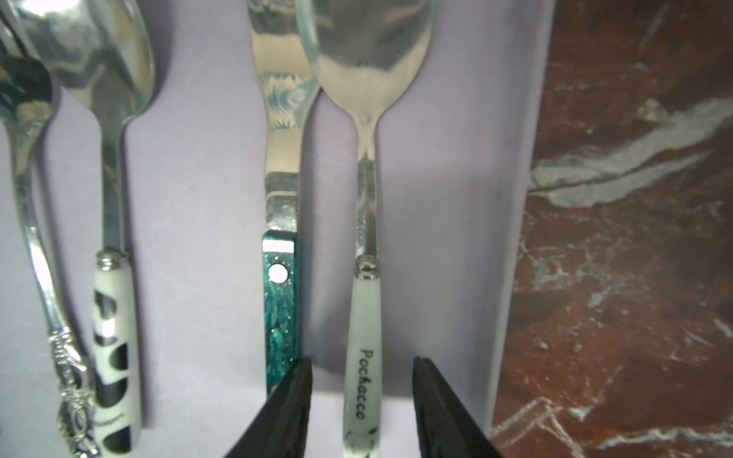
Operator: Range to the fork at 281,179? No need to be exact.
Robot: About 9 centimeters.
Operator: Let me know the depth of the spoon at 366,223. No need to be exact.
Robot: Somewhere near 9 centimeters.
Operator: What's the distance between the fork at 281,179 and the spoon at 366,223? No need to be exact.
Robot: Approximately 3 centimeters.
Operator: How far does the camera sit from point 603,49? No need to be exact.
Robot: Depth: 7 centimeters.
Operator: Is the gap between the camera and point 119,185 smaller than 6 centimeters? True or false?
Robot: false
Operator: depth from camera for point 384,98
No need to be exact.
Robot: About 8 centimeters.
